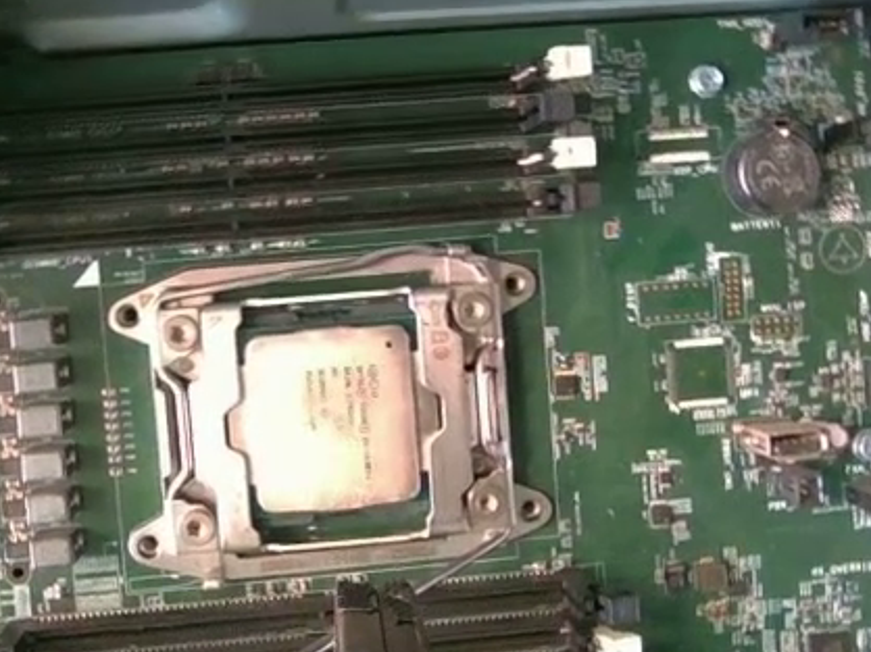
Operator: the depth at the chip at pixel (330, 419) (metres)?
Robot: 0.19 metres
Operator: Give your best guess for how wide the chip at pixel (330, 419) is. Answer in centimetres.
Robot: 4 centimetres
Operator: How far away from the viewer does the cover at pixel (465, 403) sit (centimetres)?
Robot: 20 centimetres
